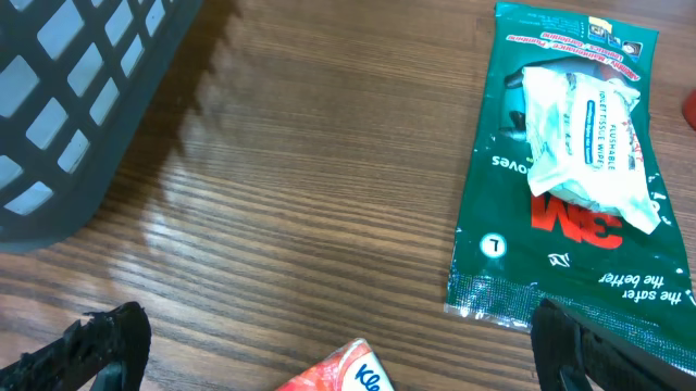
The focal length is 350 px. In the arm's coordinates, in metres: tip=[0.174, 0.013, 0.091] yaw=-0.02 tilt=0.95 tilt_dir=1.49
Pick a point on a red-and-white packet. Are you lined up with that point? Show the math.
Red-and-white packet: pixel (349, 370)
Going straight down, the gripper lands at: (329, 351)
Offset right in the image ≈ 0.010 m
Offset up in the image ≈ -0.010 m
Image right, in the arm's axes = (cos(yaw), sin(yaw)) = (cos(-0.02), sin(-0.02)) = (1.000, -0.020)
Image up, in the arm's axes = (-sin(yaw), cos(yaw)) = (0.020, 1.000)
Move = offset right × image right + offset up × image up = 0.010 × (1.000, -0.020) + (-0.010) × (0.020, 1.000) = (0.010, -0.010) m
Goal = tip + move = (0.174, 0.013) + (0.010, -0.010) = (0.184, 0.003) m
Distance to move = √(0.010² + (-0.010)²) = 0.014 m
Lined up (within 0.02 m)? 0.014 < 0.02, so yes
